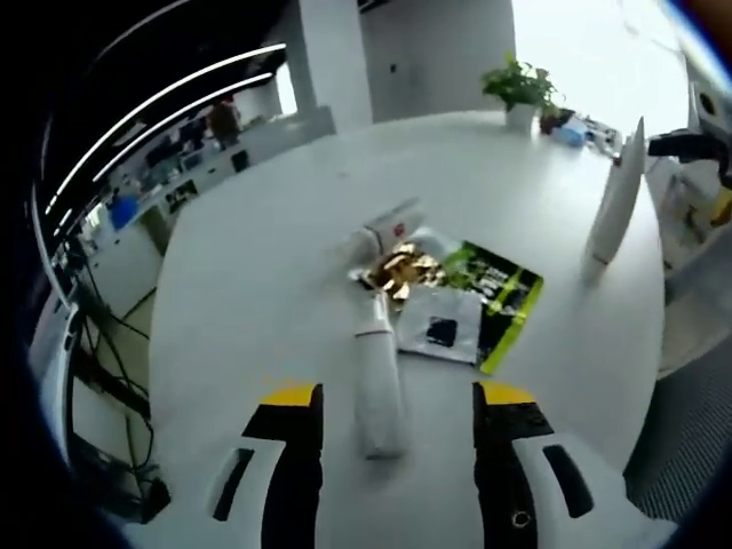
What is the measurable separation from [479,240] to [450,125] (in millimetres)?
836

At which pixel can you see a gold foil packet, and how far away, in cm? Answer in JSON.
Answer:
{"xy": [402, 271], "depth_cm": 23.3}

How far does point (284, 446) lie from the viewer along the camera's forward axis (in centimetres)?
6.1

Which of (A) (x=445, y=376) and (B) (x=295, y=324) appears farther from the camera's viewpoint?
(B) (x=295, y=324)

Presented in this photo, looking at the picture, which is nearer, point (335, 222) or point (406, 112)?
point (335, 222)

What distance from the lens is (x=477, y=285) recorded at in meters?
0.210

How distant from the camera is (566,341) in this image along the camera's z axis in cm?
15.9

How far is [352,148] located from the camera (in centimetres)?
64.4

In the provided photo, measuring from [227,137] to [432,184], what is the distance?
378.7 centimetres

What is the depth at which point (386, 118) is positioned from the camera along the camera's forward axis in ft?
9.018

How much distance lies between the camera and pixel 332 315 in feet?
0.696

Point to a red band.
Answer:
(396, 229)

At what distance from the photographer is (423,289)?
0.693 feet

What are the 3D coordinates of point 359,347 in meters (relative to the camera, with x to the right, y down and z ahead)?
(-0.020, 0.043, 0.156)

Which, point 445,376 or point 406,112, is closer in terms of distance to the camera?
point 445,376

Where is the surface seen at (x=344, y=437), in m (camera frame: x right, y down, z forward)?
(-0.030, 0.103, 0.136)

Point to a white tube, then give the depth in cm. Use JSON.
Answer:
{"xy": [378, 390], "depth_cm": 13.6}

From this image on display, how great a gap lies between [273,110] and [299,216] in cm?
523.0

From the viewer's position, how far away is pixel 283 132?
881 millimetres

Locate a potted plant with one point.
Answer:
(520, 86)

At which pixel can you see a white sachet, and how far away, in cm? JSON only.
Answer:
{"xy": [440, 327], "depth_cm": 18.3}

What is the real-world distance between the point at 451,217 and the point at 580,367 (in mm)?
233

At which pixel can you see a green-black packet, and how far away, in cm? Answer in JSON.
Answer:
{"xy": [498, 286], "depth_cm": 20.7}
